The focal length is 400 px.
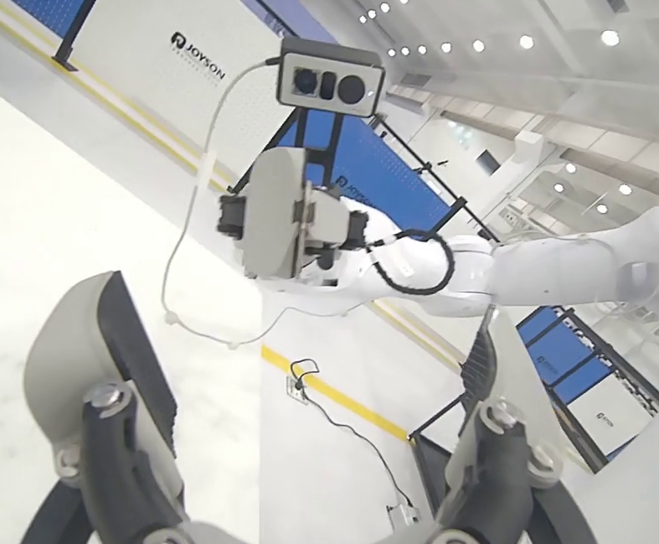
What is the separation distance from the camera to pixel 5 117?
0.53m

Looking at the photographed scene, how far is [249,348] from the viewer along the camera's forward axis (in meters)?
0.58

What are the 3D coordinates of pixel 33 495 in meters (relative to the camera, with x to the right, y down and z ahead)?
(-0.197, 0.148, 0.242)

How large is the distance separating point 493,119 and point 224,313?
7.00m

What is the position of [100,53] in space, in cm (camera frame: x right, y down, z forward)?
(-149.0, -142.7, 258.4)

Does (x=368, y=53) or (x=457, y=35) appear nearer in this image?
(x=368, y=53)

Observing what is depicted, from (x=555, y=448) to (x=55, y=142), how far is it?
70.9 cm

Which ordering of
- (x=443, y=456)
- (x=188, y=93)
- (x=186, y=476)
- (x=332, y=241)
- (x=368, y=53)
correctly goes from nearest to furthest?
1. (x=332, y=241)
2. (x=368, y=53)
3. (x=186, y=476)
4. (x=443, y=456)
5. (x=188, y=93)

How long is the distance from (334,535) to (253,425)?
1.14 m

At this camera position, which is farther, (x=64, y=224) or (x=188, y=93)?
(x=188, y=93)

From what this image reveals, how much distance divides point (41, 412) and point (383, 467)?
199.4 cm

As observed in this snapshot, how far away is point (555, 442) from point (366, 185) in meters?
3.09

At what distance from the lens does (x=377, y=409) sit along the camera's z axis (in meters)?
2.20

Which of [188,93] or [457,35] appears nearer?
[188,93]

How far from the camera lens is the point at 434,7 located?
6583 millimetres

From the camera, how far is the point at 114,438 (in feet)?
0.23

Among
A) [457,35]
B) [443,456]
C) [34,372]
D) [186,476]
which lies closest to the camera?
[34,372]

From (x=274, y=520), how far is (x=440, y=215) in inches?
103.73

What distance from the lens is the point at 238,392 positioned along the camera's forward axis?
48.8 centimetres

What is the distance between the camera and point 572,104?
18.891 ft

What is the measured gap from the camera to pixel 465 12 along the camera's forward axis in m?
6.25

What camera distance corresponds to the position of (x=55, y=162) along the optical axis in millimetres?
542

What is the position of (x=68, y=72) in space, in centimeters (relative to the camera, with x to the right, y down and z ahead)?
(-174.1, -133.2, 262.0)
